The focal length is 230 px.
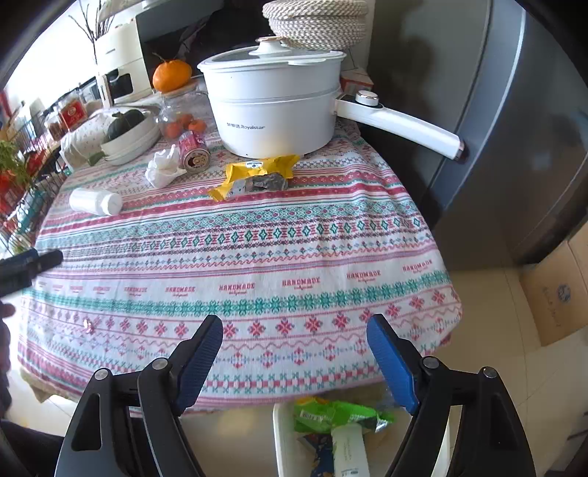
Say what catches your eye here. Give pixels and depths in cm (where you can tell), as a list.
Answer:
- fridge [515, 128]
- white bin [285, 440]: 19.8 cm
- white electric pot [272, 106]: 25.0 cm
- green packet [334, 413]: 24.9 cm
- white bottle [349, 448]: 24.2 cm

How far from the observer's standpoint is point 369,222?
0.910 feet

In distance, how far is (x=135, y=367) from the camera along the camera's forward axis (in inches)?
7.29

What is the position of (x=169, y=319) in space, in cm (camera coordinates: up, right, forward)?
(-6.9, -14.1, 21.9)

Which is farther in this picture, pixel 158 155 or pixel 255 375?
pixel 158 155

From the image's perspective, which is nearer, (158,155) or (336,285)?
(336,285)

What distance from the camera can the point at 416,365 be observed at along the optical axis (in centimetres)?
7.0

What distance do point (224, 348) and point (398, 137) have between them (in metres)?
0.566

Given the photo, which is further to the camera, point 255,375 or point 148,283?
point 148,283

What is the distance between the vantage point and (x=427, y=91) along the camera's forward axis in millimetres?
295

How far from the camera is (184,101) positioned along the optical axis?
336mm

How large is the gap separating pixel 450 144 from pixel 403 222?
0.145 meters

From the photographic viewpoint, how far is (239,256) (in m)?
0.260

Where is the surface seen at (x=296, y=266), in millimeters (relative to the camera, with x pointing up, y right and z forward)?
(-9, 1, 251)

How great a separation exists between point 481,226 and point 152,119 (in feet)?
2.534

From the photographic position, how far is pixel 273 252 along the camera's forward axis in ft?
0.855

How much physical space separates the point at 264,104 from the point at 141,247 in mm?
260

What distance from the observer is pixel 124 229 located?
285 millimetres
